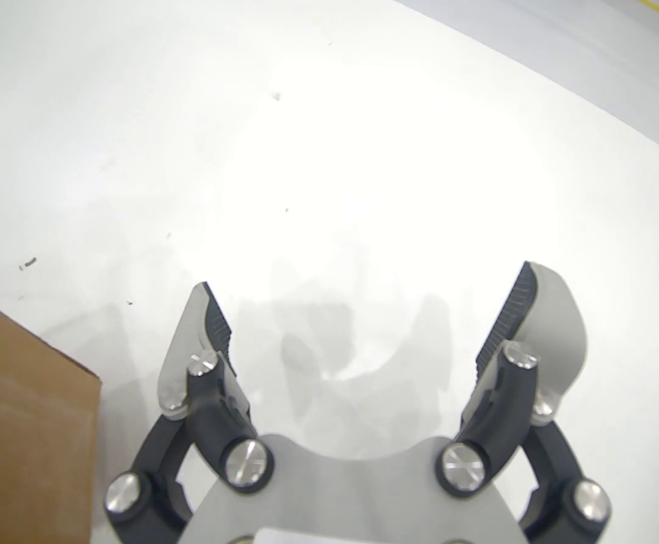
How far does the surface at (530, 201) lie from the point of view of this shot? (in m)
0.213 m
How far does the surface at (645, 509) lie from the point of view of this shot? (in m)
0.147 m
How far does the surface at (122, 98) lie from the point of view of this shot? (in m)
0.233 m
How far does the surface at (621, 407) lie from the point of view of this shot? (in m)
0.166 m
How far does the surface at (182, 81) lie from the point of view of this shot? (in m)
0.241 m
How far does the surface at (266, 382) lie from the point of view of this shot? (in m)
0.169 m
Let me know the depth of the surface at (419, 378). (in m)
0.171 m
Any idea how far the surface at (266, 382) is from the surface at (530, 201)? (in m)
0.226 m
